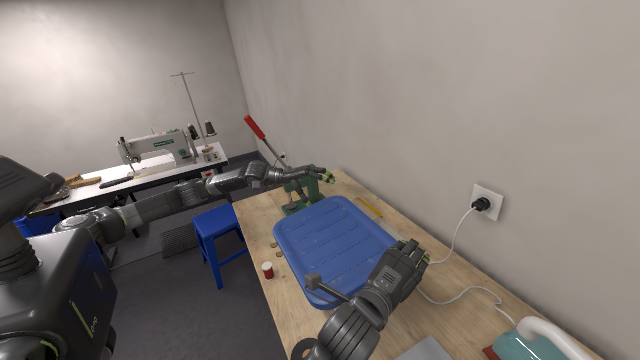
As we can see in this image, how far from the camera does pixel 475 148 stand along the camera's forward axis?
0.712 meters

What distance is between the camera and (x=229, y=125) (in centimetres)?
359.7

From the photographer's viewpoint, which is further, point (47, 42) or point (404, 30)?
point (47, 42)

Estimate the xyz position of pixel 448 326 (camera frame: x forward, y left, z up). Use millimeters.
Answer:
(667, -332, -378)

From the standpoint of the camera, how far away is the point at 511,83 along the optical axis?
585 millimetres

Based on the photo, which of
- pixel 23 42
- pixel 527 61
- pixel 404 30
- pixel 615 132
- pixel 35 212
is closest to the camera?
pixel 615 132

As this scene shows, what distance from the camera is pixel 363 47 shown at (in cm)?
100.8

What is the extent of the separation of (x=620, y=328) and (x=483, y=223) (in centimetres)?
32.2

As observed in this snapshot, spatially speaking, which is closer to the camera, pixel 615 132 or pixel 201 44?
pixel 615 132

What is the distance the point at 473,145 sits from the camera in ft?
2.346

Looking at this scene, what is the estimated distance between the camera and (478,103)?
66.7cm

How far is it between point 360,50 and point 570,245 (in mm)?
896

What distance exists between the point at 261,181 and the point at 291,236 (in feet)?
0.634

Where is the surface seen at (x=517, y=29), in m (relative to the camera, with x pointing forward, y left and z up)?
(0.544, -0.416, 0.317)

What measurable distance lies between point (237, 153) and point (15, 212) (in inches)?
136.94

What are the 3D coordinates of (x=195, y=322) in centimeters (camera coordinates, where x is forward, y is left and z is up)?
(165.0, 79.5, -91.0)

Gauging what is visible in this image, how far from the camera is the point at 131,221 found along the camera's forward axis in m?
0.798

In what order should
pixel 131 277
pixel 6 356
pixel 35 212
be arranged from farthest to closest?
pixel 131 277 > pixel 35 212 > pixel 6 356

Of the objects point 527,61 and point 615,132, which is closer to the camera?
point 615,132

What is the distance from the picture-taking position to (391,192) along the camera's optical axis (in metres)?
1.133

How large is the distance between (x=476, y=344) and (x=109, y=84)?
3.803 meters

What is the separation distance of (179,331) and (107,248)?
1387 mm

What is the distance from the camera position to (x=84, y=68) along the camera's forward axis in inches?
107.13
